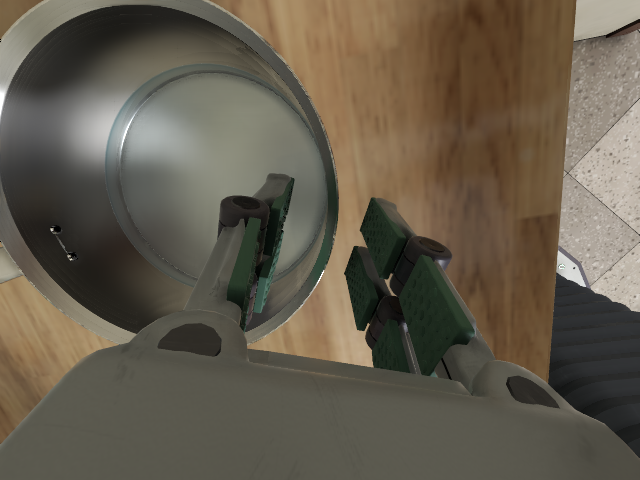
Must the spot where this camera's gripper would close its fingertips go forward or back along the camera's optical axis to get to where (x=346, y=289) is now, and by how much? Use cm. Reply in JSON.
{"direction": "forward", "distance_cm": 10.7}

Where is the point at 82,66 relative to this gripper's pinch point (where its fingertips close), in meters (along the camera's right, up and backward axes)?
(-0.127, 0.095, -0.008)

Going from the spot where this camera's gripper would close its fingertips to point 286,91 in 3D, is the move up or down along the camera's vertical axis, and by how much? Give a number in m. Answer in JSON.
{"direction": "up", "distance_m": 0.086}

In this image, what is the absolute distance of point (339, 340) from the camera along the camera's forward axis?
0.251m

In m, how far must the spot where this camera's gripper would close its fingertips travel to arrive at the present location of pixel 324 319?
0.137

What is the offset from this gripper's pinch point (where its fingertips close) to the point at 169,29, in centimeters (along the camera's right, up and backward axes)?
(-7.6, 10.8, 0.0)

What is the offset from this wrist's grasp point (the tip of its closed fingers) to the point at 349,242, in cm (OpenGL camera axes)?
(2.4, 0.0, -9.5)

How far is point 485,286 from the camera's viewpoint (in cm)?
23.0

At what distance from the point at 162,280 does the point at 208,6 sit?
0.180m

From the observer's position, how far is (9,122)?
0.420 feet

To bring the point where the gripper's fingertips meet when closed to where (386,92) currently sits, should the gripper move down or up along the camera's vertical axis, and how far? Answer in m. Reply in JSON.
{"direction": "up", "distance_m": 0.112}

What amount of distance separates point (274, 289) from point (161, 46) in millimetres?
164

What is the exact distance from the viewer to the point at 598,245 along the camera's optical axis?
1130 mm

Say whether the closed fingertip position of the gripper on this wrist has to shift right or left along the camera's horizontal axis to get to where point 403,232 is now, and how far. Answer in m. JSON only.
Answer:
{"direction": "right", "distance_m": 0.032}

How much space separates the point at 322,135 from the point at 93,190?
0.176 metres

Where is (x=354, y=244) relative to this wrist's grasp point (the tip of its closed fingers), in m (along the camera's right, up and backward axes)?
(0.029, -0.001, -0.095)

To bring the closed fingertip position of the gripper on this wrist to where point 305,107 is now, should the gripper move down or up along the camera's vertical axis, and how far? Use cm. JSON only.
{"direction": "up", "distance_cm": 6.2}

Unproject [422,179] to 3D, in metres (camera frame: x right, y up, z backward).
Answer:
(0.082, 0.049, -0.208)

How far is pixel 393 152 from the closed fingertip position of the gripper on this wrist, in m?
0.117

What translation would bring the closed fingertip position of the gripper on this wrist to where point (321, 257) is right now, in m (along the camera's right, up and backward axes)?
(0.000, -0.007, -0.005)
